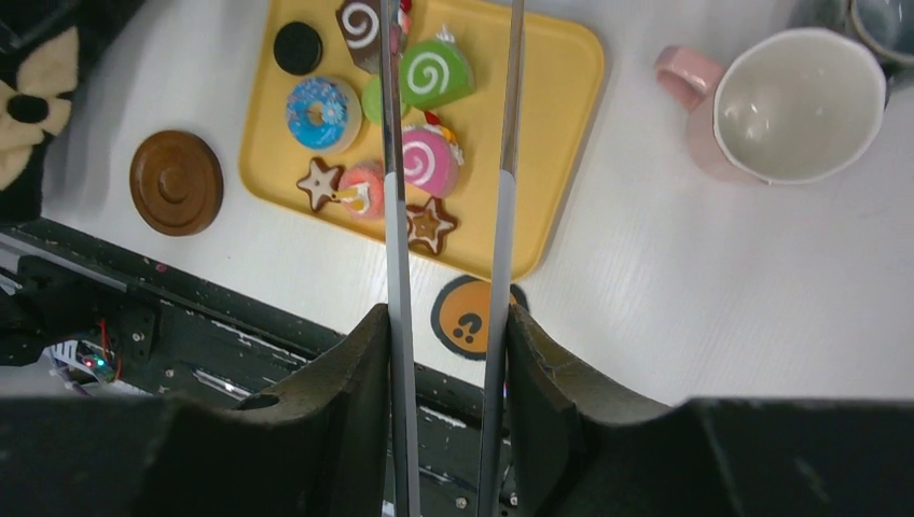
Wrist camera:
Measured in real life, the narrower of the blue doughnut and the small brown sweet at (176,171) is the blue doughnut.
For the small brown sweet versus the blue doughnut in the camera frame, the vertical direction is down.
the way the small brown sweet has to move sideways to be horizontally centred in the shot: right.
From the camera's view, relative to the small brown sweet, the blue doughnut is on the right.
